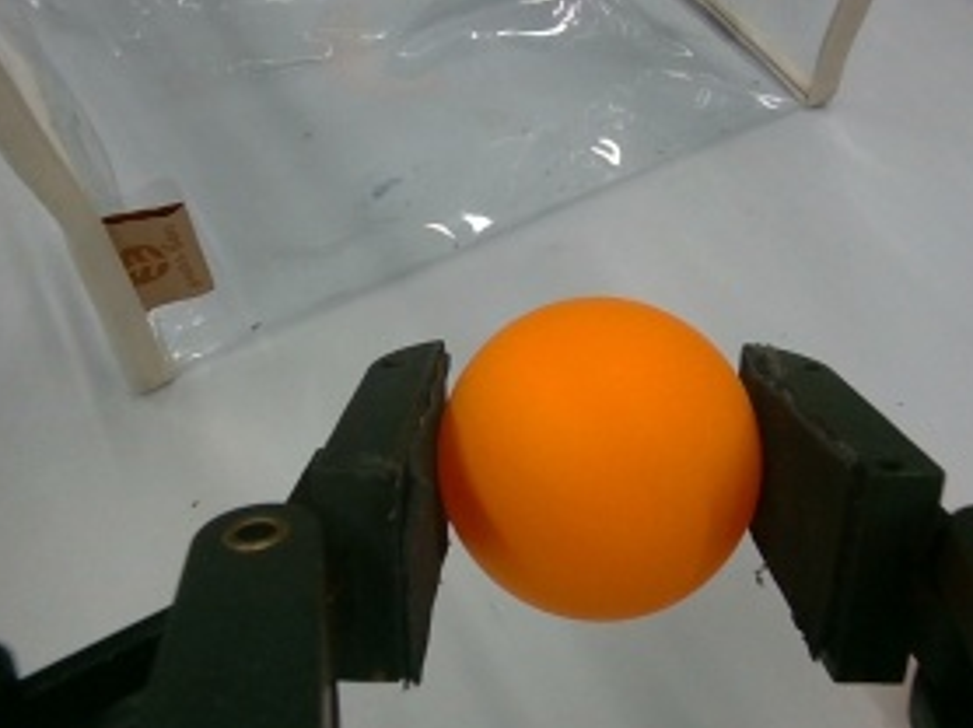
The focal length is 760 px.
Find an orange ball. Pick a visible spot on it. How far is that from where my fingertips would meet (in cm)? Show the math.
Where the fingertips would meet: pixel (591, 403), depth ≈ 11.2 cm
Orange ball: pixel (596, 425), depth ≈ 7.1 cm
Ahead = object depth - fingertip depth = 7.1 - 11.2 = -4.1 cm
Right of the fingertips ≈ -0.3 cm
Down from the fingertips ≈ 0.0 cm
Distance = √(ahead² + right² + down²) = √((-4.1)² + (-0.3)² + 0.0²) = 4.1 cm
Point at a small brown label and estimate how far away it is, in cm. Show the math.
Pixel: (152, 236)
Edge pixels: (127, 265), (196, 240)
Apparent size = √((196 - 127)² + (265 - 240)²) = 73 px
Physical size ≈ 1.7 cm
Depth = focal length · physical size / apparent size = 760 · 1.7 / 73 = 17.7 cm
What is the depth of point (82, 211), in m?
0.15
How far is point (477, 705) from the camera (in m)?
0.17
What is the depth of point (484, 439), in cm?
7.6
